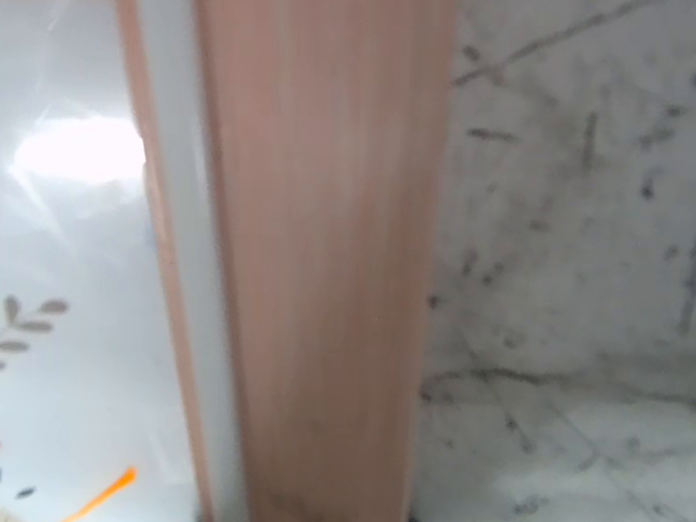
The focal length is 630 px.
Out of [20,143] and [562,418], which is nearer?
[20,143]

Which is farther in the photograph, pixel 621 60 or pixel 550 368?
pixel 550 368

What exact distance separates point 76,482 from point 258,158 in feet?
0.203

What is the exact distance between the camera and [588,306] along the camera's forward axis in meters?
0.070

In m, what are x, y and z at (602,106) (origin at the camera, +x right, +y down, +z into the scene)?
(0.022, -0.013, 0.057)

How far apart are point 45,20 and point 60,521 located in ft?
0.243

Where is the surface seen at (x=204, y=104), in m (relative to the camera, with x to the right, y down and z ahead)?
(-0.012, -0.012, 0.051)

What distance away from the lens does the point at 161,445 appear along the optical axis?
0.085 metres

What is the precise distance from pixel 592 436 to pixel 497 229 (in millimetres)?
32

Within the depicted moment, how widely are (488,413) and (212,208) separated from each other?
44mm

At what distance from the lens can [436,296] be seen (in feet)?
0.233

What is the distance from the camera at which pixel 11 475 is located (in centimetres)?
9.1

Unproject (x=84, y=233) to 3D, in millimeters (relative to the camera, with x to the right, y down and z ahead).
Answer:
(-29, -3, 66)

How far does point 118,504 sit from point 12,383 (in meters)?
0.025

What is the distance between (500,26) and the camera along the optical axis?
54 millimetres

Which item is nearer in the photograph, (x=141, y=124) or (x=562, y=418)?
(x=141, y=124)

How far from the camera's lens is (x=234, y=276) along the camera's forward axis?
0.059 m

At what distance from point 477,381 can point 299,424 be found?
0.075ft

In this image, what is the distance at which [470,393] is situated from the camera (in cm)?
7.9

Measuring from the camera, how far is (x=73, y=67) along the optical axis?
5.5 cm

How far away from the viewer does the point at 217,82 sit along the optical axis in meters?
0.051
